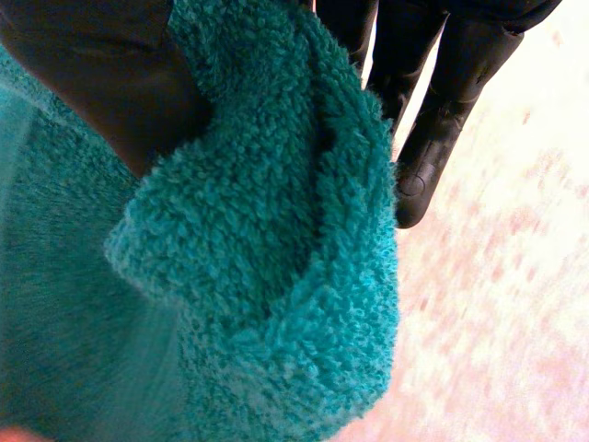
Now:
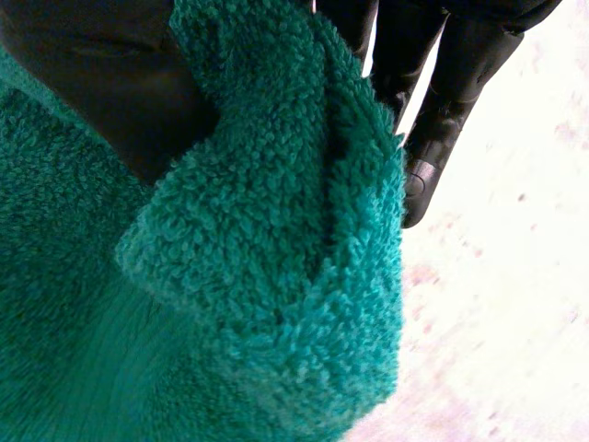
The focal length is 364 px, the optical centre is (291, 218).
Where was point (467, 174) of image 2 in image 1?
[566, 108]
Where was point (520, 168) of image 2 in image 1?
out of view
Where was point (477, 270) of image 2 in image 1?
[582, 211]
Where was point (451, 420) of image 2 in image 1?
[561, 363]
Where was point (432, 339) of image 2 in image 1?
[535, 285]
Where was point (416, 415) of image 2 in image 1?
[524, 360]
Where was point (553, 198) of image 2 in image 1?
out of view
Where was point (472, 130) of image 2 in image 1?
[570, 57]
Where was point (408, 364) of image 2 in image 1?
[512, 311]
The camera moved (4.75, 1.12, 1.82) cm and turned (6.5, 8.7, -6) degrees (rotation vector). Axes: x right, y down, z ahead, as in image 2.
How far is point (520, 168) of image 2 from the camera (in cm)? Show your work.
In image 1: out of view, so can't triangulate
Depth ≈ 60.9 cm
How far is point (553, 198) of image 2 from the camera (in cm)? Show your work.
In image 1: out of view, so can't triangulate
Depth ≈ 61.9 cm
